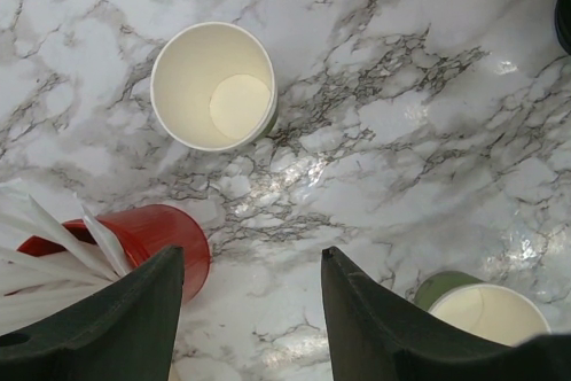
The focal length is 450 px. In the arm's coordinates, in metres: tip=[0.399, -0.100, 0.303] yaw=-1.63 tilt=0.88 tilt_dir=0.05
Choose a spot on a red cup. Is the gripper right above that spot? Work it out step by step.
Red cup: at (146, 230)
Going straight down, the gripper lands at: (303, 217)
Gap right in the picture ~ -0.115 m
Gap up in the picture ~ -0.006 m
Picture right, in the arm's axes = (cos(yaw), sin(yaw)) = (cos(-1.63), sin(-1.63)) = (-0.059, -0.998)
Picture up, in the arm's axes = (-sin(yaw), cos(yaw)) = (0.998, -0.059)
Move = gap right * picture right + gap up * picture up = -0.115 * (-0.059, -0.998) + (-0.006) * (0.998, -0.059) = (0.001, 0.115) m
Goal = tip + move = (0.399, -0.100) + (0.001, 0.115) = (0.400, 0.015) m
Length of the move = sqrt(0.001**2 + 0.115**2) = 0.115 m
Lined up (within 0.02 m)? 0.115 >= 0.02, so no
